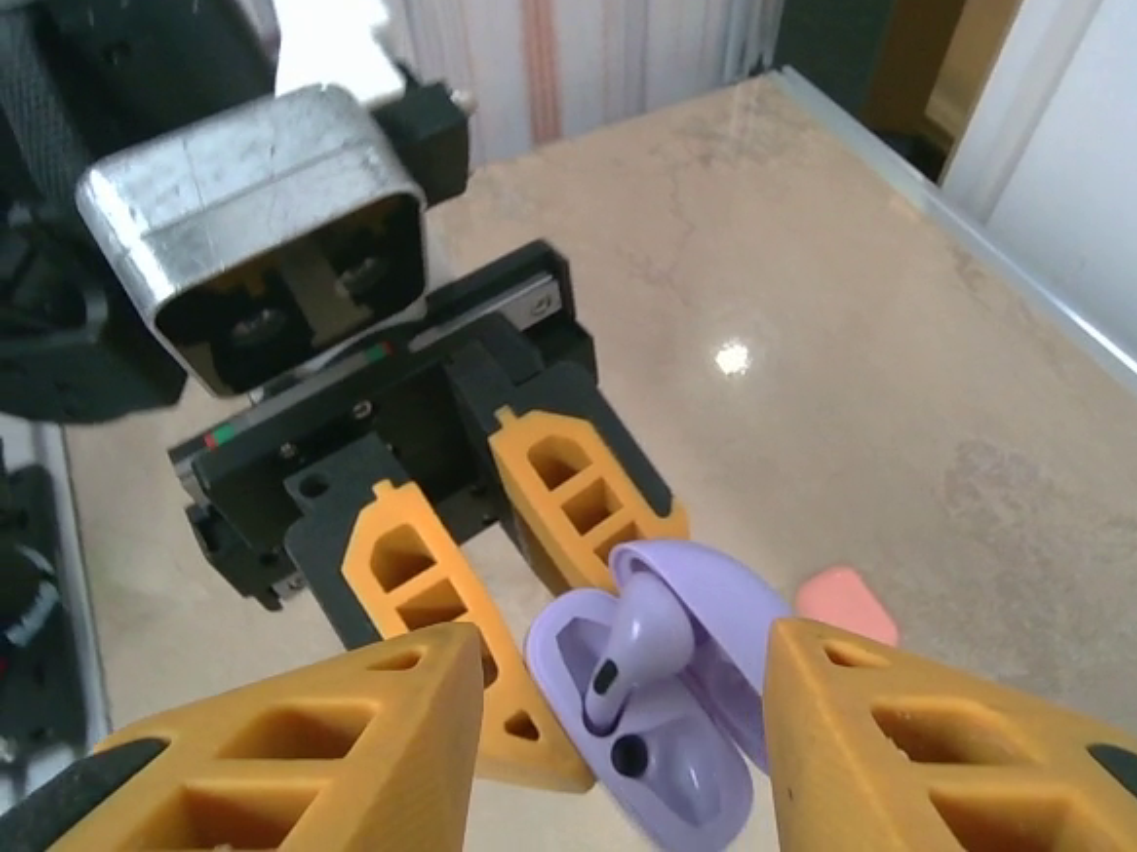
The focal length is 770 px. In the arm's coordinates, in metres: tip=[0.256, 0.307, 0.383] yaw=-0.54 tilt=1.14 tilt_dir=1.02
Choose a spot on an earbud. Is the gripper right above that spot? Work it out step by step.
Earbud: pixel (652, 642)
Spot straight below the gripper: (618, 734)
Error right in the image ≈ 0.005 m
Error up in the image ≈ 0.010 m
Image right, in the arm's axes = (cos(yaw), sin(yaw)) = (cos(-0.54), sin(-0.54)) = (0.858, -0.514)
Image up, in the arm's axes = (-sin(yaw), cos(yaw)) = (0.514, 0.858)
Move = error right × image right + error up × image up = 0.005 × (0.858, -0.514) + 0.010 × (0.514, 0.858) = (0.009, 0.006) m
Goal = tip + move = (0.256, 0.307) + (0.009, 0.006) = (0.265, 0.313) m
Distance to move = √(0.009² + 0.006²) = 0.011 m
Lined up (within 0.02 m)? 0.011 < 0.02, so yes
